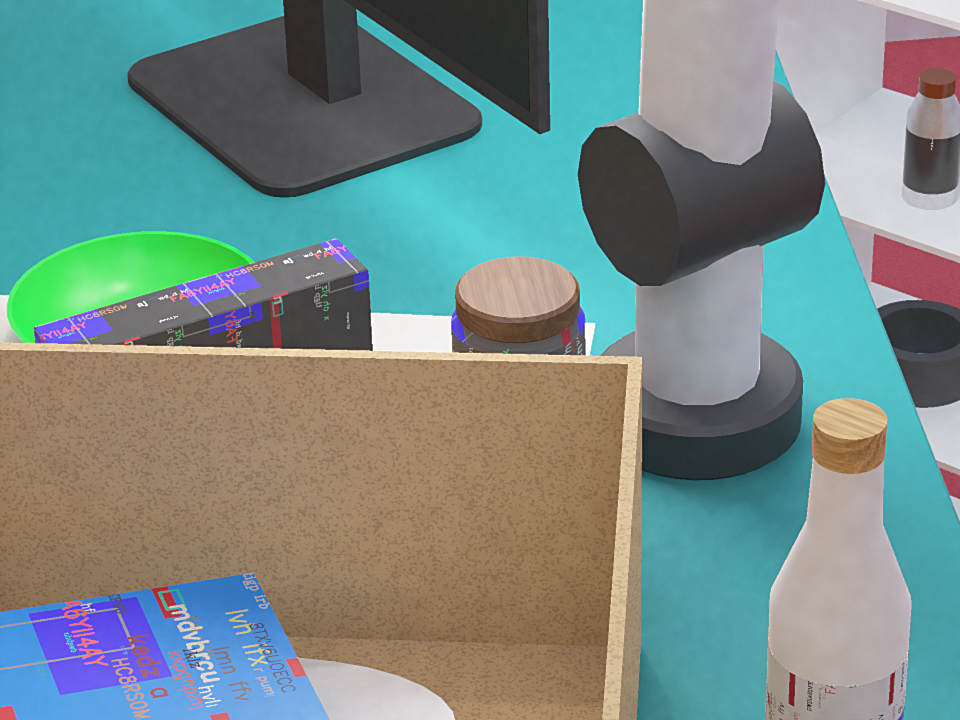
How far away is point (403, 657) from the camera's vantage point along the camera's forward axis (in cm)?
137.9

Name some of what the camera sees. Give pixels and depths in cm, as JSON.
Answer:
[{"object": "monitor", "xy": [348, 90], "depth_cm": 186.4}]

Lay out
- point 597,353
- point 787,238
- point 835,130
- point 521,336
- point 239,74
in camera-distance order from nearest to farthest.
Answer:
1. point 521,336
2. point 597,353
3. point 787,238
4. point 239,74
5. point 835,130

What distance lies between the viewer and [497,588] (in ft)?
4.49

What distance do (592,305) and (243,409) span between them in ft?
1.26

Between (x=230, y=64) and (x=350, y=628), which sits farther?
(x=230, y=64)

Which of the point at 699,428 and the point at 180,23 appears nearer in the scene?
the point at 699,428

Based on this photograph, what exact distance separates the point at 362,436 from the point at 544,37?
1.156 ft

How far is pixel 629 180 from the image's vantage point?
1.43 m

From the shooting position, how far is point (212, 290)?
150.8cm

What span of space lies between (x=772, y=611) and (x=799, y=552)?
0.03m

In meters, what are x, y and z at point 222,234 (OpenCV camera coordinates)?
(-0.160, -0.078, 1.740)

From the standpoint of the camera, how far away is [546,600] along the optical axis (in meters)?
1.37

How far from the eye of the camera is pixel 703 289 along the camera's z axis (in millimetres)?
1463

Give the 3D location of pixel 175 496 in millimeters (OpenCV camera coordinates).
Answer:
(-148, 66, 1354)

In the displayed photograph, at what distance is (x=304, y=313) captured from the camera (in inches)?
59.67

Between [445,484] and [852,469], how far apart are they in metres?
0.26

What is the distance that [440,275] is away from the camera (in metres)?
1.69
